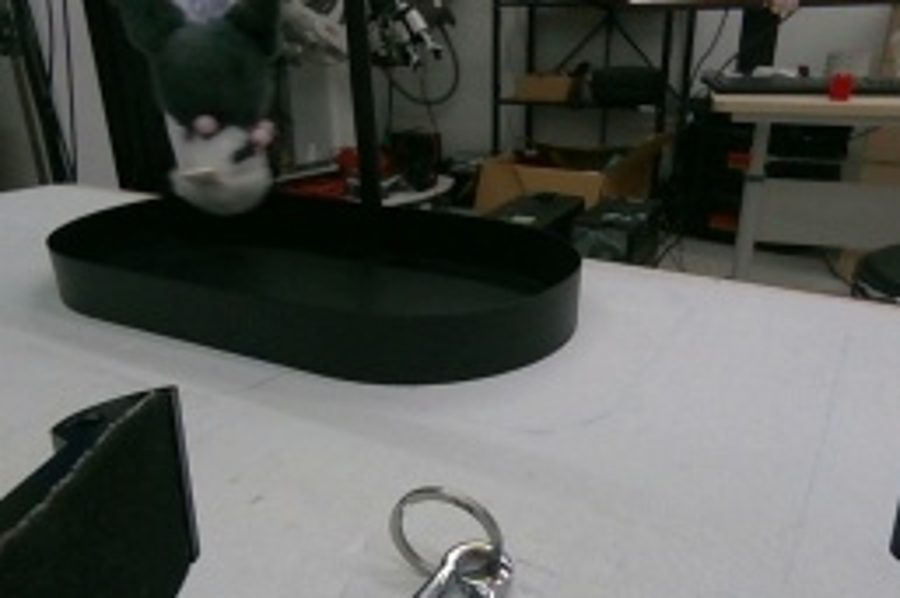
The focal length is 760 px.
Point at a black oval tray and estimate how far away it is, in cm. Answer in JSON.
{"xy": [355, 274], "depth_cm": 43.3}
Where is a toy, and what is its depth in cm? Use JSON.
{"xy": [211, 61], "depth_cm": 41.0}
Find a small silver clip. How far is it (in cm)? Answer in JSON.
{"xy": [474, 571], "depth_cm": 19.3}
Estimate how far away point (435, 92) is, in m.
3.476
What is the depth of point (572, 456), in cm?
25.3
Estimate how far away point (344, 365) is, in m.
0.306
